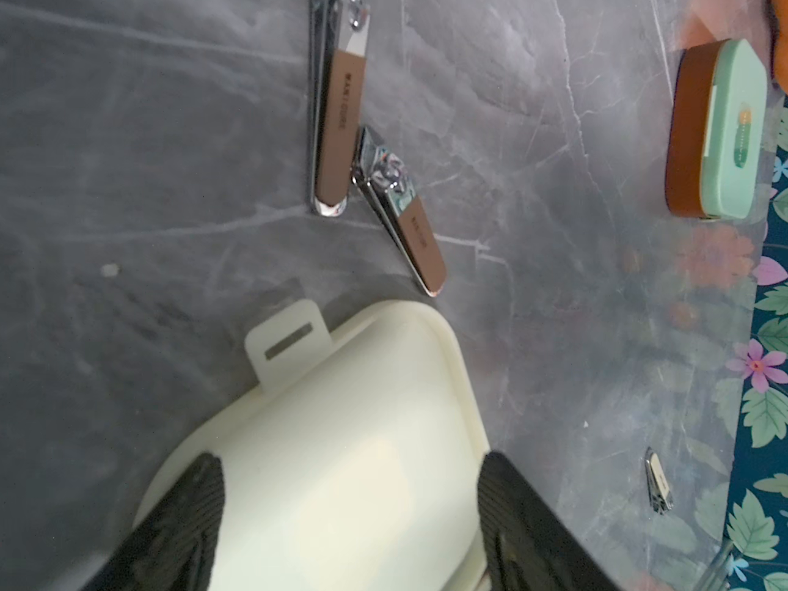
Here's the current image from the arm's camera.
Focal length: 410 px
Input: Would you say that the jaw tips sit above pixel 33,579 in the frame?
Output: yes
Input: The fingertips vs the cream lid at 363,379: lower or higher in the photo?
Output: lower
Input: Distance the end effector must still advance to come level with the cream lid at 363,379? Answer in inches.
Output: 1.3
